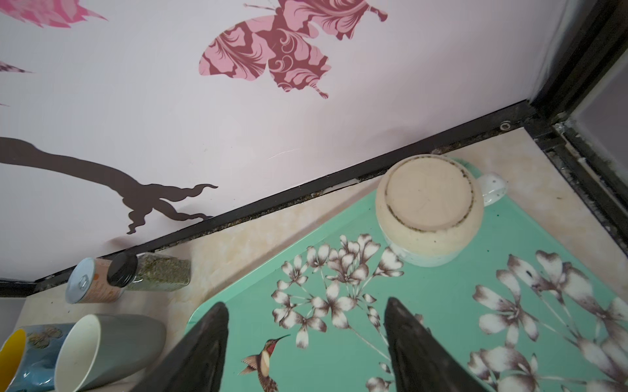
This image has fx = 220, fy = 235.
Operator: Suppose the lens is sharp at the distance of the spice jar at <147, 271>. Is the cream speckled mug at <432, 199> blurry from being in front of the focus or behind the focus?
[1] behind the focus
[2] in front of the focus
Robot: 2
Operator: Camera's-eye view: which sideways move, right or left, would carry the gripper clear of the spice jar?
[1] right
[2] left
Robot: 1
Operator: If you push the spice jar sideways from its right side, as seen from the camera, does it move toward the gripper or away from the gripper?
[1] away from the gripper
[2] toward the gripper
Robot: 1
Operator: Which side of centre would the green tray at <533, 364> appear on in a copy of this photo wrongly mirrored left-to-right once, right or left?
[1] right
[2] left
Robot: 2
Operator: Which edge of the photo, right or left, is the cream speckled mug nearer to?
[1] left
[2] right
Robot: 2
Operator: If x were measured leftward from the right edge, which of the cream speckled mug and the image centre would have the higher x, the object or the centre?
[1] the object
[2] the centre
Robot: 2
